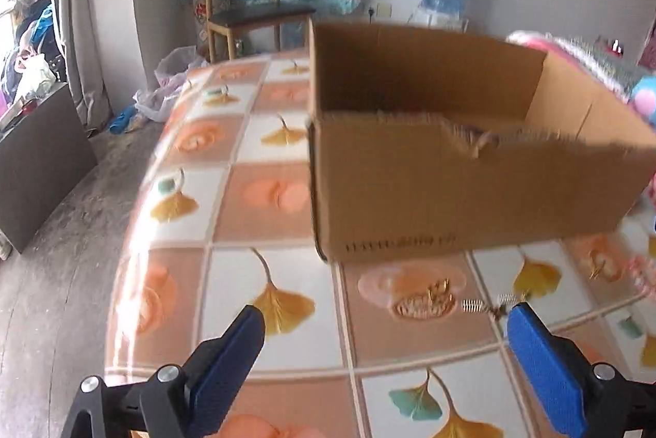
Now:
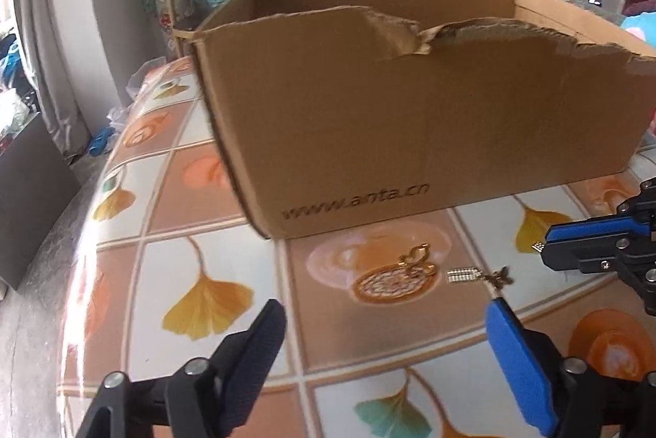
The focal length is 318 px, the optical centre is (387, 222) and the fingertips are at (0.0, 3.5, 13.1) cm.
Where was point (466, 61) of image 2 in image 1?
[501, 160]
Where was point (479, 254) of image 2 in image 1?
[486, 291]
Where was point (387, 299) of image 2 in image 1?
[417, 318]
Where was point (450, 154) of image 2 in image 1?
[476, 217]
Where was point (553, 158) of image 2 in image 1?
[554, 220]
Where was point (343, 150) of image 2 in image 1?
[402, 210]
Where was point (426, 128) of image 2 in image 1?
[463, 200]
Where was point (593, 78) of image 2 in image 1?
[594, 167]
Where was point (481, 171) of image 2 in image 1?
[496, 228]
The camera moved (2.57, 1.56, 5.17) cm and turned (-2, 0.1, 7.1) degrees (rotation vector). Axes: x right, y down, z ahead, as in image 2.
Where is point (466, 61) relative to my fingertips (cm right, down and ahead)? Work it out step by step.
In image 1: (501, 160)
Lens distortion: too large to triangulate
Depth by eye ≈ 11.1 cm
Right of the camera ≈ 3.1 cm
Down from the camera ≈ -6.4 cm
Offset = (right, down, depth) − fingertips = (3.1, -6.4, 11.1) − (0.0, 3.5, 13.1) = (3.1, -9.9, -2.0) cm
Would closing now pinch that exact spot? no
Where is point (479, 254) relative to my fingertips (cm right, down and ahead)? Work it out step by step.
In image 1: (486, 291)
Lens distortion: too large to triangulate
Depth by eye ≈ 16.3 cm
Right of the camera ≈ 4.9 cm
Down from the camera ≈ 1.7 cm
Offset = (right, down, depth) − fingertips = (4.9, 1.7, 16.3) − (0.0, 3.5, 13.1) = (4.9, -1.8, 3.2) cm
Would closing now pinch that exact spot? no
